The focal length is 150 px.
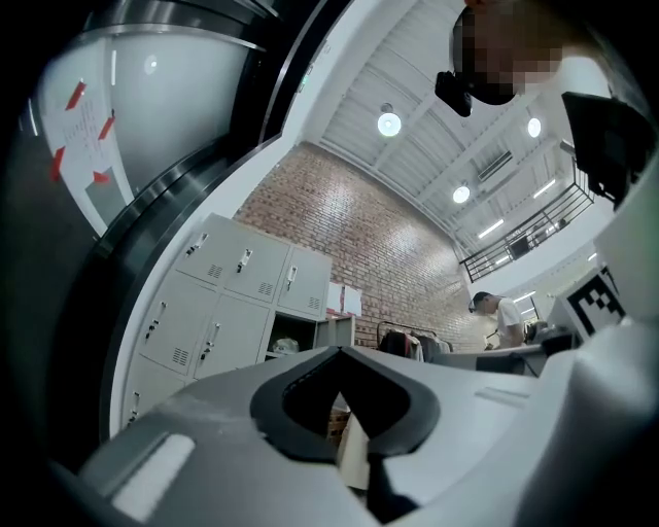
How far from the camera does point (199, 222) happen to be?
0.799 m

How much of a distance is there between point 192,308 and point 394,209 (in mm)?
3607

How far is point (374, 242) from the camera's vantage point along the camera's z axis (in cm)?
216.6

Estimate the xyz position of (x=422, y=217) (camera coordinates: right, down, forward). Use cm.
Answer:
(258.5, -135.9, 393.0)

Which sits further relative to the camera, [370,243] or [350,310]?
[370,243]

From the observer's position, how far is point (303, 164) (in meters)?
2.406

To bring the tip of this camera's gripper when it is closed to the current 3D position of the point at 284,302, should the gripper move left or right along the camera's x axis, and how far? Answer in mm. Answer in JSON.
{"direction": "left", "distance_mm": 260}

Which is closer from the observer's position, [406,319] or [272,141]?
[272,141]

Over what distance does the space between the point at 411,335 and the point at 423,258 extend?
1901 millimetres

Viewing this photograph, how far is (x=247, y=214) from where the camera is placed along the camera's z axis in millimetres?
1436

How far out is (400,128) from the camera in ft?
8.377

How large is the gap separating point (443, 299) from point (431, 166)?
137.39 inches

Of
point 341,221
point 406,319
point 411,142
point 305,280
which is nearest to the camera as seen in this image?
point 305,280

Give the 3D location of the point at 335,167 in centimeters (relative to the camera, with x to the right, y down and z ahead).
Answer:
(8.2, -204.0, 290.4)

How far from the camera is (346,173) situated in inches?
117.69

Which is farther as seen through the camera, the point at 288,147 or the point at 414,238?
the point at 414,238

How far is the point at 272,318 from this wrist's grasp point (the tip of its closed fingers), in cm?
73.2

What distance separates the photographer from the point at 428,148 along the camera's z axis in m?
3.014

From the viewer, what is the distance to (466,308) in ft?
9.149

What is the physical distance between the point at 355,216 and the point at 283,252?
1.620 metres

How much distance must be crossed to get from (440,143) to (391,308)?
4.287 metres

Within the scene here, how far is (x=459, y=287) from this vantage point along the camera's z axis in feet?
9.998

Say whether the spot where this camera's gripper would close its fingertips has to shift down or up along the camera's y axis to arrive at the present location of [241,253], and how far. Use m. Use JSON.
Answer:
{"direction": "up", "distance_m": 0.121}

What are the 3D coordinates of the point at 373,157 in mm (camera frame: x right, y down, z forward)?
(1082, -2778, 3466)

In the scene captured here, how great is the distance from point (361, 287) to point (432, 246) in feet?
8.878

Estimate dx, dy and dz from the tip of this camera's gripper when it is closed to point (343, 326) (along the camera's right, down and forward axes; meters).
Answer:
(0.050, 0.241, 0.605)

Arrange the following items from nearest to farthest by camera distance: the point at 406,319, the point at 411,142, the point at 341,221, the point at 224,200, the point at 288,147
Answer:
the point at 224,200, the point at 406,319, the point at 341,221, the point at 288,147, the point at 411,142
